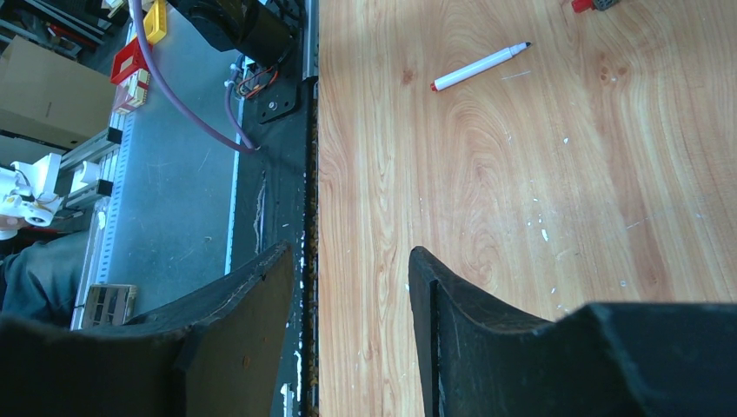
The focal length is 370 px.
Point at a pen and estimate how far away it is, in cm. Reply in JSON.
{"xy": [507, 52], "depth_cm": 30.3}
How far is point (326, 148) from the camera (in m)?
0.406
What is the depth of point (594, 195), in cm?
25.0
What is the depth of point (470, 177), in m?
0.304
